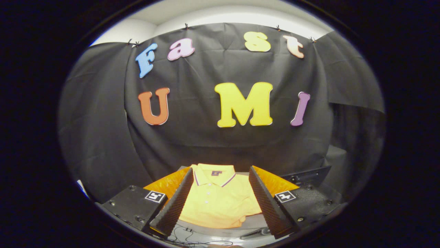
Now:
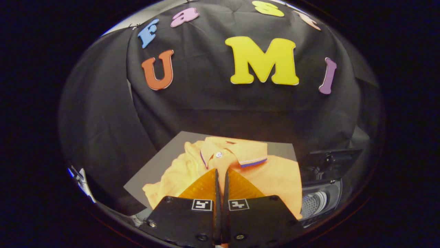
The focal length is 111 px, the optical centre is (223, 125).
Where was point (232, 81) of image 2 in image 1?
[218, 125]
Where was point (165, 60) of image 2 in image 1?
[161, 97]
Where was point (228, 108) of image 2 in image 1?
[214, 145]
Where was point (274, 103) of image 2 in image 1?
[252, 140]
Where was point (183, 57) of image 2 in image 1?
[178, 98]
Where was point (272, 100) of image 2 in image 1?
[250, 138]
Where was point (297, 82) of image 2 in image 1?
[270, 122]
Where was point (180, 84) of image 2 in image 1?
[174, 123]
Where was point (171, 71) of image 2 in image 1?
[166, 110]
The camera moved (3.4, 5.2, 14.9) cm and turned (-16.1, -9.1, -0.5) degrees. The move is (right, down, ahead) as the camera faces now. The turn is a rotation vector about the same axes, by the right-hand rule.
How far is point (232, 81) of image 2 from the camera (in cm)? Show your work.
Match in image 1: (218, 125)
Lens distortion: too large to triangulate
Depth ~ 51.9 cm
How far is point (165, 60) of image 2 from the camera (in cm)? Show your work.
Match in image 1: (161, 97)
Lens distortion: too large to triangulate
Depth ~ 49.3 cm
